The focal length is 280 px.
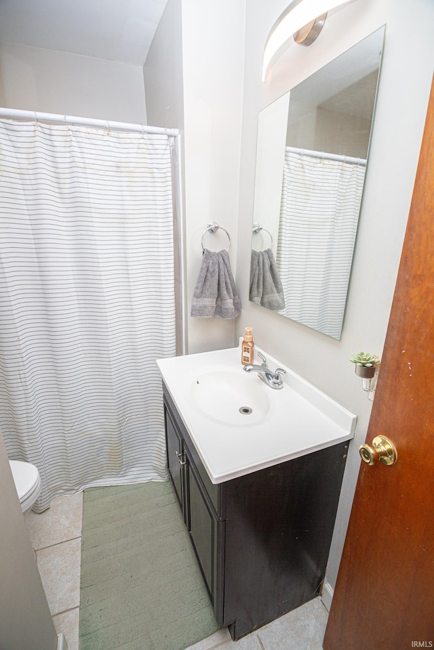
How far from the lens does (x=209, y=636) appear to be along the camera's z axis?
110 cm

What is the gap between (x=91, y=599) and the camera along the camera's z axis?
1203 millimetres

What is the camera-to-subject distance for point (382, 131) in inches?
29.6

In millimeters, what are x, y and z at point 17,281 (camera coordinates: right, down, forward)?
(-930, -204, 1296)

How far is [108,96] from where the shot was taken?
76.4 inches

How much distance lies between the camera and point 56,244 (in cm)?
132

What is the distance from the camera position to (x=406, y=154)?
0.70 meters

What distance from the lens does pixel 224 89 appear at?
1341mm

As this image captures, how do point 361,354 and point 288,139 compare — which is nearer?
point 361,354

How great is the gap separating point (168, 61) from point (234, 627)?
2545mm

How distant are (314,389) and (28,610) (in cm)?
110

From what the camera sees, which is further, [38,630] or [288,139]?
[288,139]

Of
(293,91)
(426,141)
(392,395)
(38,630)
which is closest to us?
(426,141)

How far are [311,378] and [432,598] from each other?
0.65 metres

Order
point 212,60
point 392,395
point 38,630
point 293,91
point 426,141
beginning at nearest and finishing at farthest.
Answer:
1. point 426,141
2. point 392,395
3. point 38,630
4. point 293,91
5. point 212,60

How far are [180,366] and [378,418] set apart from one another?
2.95 ft

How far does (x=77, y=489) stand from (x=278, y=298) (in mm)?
1662

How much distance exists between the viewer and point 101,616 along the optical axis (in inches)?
45.2

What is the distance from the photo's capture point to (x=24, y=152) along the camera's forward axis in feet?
3.90

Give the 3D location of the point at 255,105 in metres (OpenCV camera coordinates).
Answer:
(0.18, -1.02, 1.30)

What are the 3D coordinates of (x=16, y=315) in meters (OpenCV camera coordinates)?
(-0.95, -0.04, 1.33)

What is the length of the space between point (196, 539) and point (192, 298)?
1.12 m

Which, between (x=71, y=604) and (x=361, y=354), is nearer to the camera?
(x=361, y=354)
